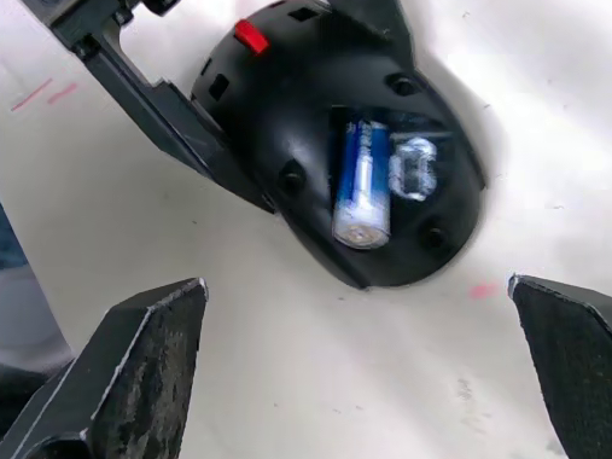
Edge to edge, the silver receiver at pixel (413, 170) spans 0.012 m.
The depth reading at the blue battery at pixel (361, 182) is 0.133 m.
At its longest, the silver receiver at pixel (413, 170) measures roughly 0.018 m.
